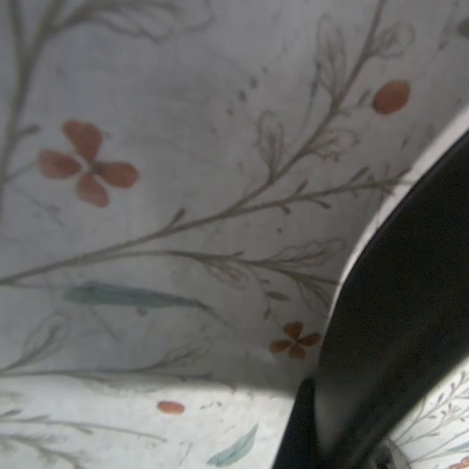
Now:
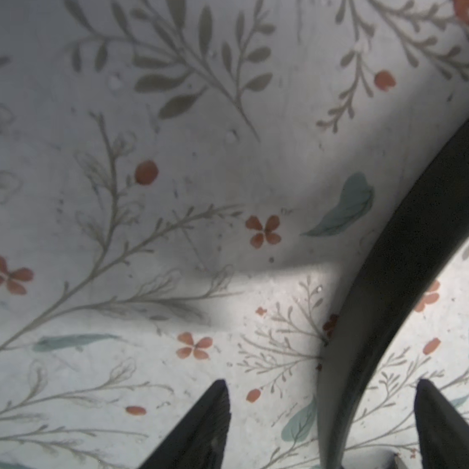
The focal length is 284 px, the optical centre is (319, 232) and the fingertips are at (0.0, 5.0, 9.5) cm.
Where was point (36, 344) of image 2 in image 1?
[75, 289]
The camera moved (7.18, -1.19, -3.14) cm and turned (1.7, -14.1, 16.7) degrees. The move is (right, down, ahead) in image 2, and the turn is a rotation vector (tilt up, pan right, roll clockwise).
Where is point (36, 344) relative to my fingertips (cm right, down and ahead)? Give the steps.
Match in image 1: (75, 289)
Lens distortion: small
Without the rotation = (75, 289) rotated by (-1.7, 14.1, -16.7) degrees = (197, 338)
Disparity in x = 197 - 36 = 161 px
Pixels from centre = 197 - 319 = -122 px
Depth = (focal length * move right - pixels from centre * move ahead) / disparity = (284 * 7.18 - (-122) * (-3.14)) / 161 = (2039.12 - 383.08) / 161 = 1656.04 / 161 = 10.3 cm
Right of the camera ~ -10.3 cm
Down from the camera ~ 3.8 cm
Offset = (right, down, depth) - fingertips = (-10.3, 3.8, 10.3) - (0.0, 5.0, 9.5) = (-10.3, -1.2, 0.8) cm
Would the fingertips close on that exact spot? no
